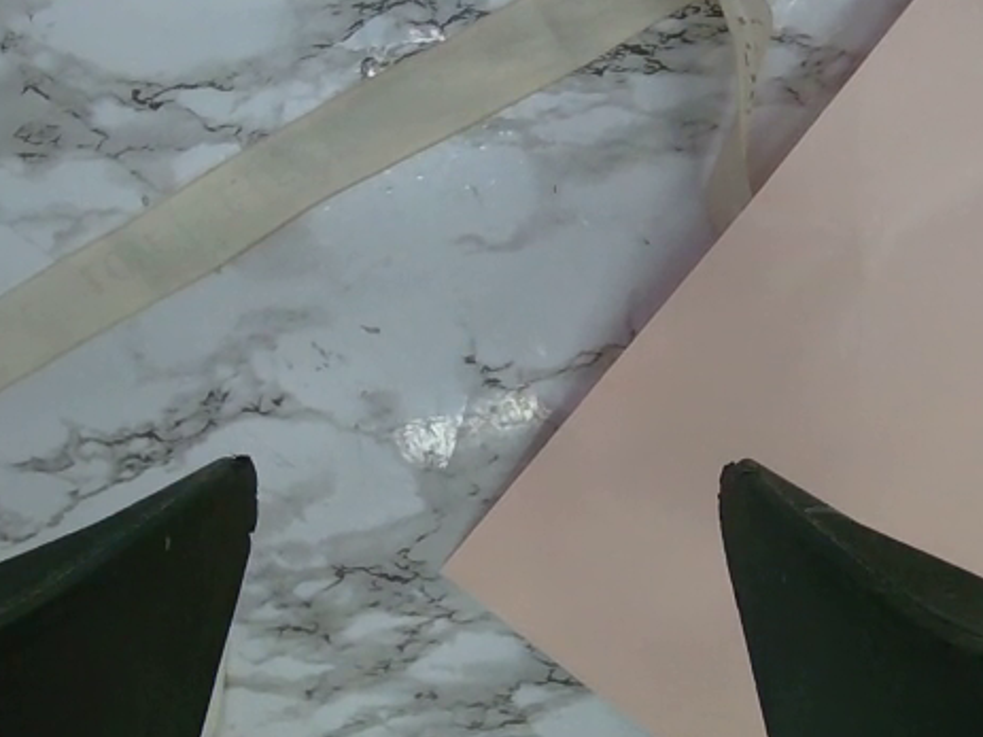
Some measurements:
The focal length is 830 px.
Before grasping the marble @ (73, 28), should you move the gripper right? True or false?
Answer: False
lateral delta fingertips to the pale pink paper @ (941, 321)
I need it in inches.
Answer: Right by 5.5 in
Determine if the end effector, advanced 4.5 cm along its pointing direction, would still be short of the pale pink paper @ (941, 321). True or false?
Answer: True
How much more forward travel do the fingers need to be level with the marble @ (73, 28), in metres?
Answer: Approximately 0.152 m
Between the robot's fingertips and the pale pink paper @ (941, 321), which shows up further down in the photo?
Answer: The robot's fingertips
